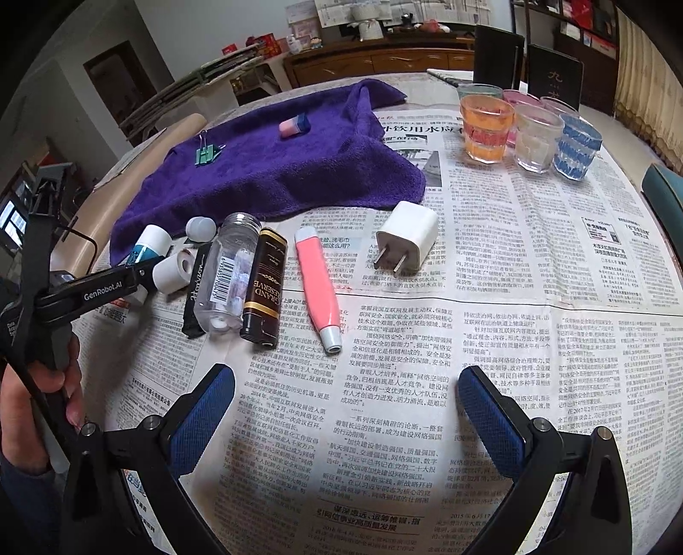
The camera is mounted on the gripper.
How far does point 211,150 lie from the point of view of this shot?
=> 29.2 centimetres
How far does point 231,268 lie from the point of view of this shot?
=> 14.2 centimetres
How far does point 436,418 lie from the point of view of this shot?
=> 10.5 centimetres
